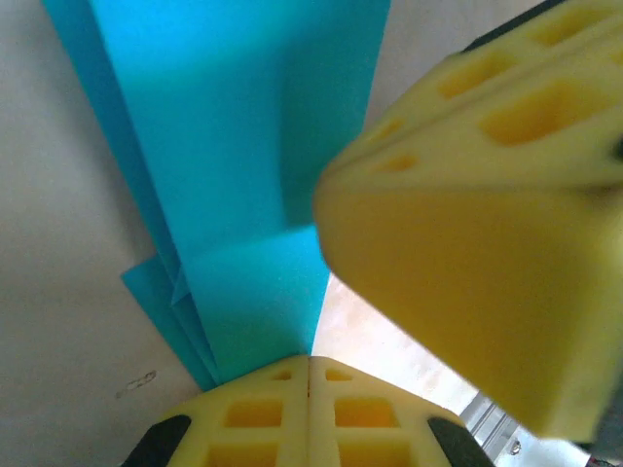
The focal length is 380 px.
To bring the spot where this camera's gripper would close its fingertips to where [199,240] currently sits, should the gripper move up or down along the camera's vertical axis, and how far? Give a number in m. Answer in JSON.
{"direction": "up", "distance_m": 0.034}

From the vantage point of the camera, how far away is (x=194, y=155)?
51 millimetres

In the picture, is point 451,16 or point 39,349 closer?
point 39,349

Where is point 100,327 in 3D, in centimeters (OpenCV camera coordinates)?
(-3.2, 1.4, 6.0)

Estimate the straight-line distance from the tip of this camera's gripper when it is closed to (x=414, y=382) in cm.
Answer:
6.1

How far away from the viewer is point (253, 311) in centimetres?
7.3

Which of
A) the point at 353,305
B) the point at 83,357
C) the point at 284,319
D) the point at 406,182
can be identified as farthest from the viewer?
the point at 353,305

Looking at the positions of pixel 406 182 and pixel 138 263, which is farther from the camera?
pixel 138 263

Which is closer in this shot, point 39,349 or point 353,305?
point 39,349

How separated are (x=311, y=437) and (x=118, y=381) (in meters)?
0.034

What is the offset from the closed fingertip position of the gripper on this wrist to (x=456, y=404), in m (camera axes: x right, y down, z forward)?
(0.067, 0.041, 0.077)

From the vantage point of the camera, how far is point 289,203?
65 millimetres

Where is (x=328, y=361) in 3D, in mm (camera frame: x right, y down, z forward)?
(5, 28, 87)

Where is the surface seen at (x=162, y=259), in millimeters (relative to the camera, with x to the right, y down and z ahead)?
(-23, 4, 62)

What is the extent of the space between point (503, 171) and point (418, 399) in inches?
2.06

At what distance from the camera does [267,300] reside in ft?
0.243

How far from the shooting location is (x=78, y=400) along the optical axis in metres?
0.061

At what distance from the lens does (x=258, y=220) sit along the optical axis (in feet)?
0.207

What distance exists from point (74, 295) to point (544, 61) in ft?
0.230

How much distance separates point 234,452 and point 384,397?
0.028m

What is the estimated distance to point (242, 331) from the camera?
0.074 metres

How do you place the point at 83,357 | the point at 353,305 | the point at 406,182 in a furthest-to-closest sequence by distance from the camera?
the point at 353,305 → the point at 83,357 → the point at 406,182

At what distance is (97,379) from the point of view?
0.062 m

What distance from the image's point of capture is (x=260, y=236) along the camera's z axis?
0.065 meters

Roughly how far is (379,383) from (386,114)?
0.051m

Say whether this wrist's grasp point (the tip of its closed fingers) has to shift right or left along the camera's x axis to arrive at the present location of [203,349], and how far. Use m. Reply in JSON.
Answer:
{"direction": "left", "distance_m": 0.020}
